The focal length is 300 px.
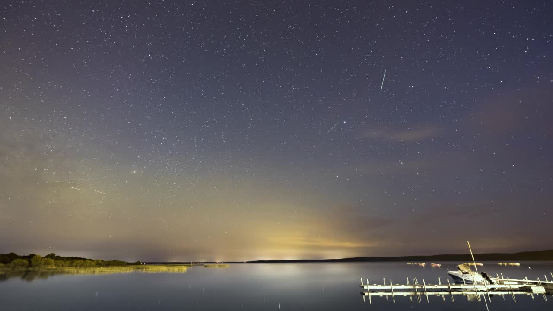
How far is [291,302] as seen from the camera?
49.1 metres

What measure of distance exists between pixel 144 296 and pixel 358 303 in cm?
3686

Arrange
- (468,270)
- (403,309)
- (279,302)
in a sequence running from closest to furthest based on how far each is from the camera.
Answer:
(403,309) → (279,302) → (468,270)

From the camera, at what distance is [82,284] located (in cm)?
7206

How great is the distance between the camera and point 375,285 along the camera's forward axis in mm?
43969

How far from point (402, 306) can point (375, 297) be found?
8988 millimetres

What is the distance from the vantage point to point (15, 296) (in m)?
49.6

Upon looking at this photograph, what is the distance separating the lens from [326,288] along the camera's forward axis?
229 feet

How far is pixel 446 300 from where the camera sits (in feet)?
155

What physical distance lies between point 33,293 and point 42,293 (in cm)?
228

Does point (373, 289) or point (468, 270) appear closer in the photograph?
point (468, 270)

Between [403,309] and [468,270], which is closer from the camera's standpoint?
[403,309]

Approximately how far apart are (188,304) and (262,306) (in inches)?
450

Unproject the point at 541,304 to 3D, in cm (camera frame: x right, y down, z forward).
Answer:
(3797, 2132, 4269)

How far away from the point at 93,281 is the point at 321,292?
59982mm

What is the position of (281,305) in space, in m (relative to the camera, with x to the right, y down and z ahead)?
(0.77, 23.16, 46.09)

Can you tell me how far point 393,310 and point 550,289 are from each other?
2238 centimetres

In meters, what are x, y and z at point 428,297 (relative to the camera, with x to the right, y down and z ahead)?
(26.21, 24.43, 51.28)

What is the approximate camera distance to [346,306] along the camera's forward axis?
44688 mm

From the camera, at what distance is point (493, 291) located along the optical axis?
44.6m

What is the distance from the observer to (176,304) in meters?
45.9

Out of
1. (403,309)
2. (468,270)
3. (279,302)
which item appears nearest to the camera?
(403,309)

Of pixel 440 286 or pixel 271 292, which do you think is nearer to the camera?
pixel 440 286
